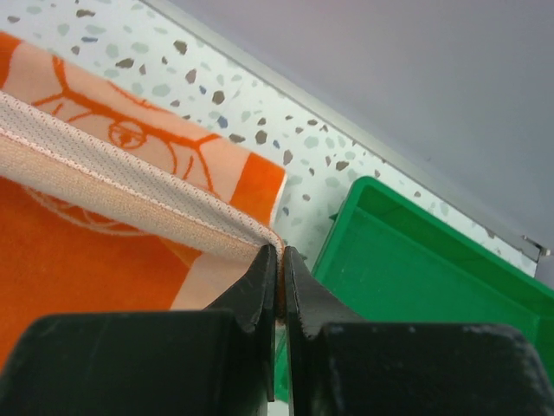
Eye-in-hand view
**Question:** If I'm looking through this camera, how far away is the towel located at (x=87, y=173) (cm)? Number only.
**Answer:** 15.6

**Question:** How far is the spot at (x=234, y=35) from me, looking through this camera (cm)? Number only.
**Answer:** 43.9

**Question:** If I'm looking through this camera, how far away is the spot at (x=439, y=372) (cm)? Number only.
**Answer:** 3.0

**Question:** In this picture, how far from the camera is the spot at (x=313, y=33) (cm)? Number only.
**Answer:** 39.1

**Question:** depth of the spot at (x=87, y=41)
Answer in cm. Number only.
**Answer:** 38.3

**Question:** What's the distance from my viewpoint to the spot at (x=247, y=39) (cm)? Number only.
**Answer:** 43.9

